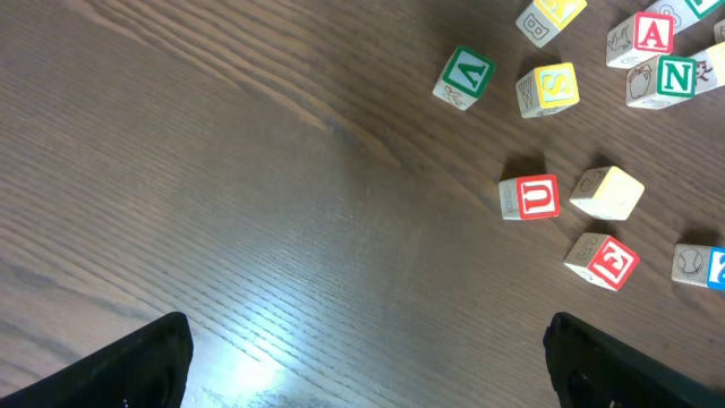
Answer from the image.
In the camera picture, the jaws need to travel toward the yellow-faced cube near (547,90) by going up.
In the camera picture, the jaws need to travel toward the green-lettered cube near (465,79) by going up.
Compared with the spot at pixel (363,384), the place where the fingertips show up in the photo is higher.
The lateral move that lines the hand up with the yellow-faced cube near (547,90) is 13cm to the right.
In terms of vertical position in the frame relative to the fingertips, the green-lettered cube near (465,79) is further up.
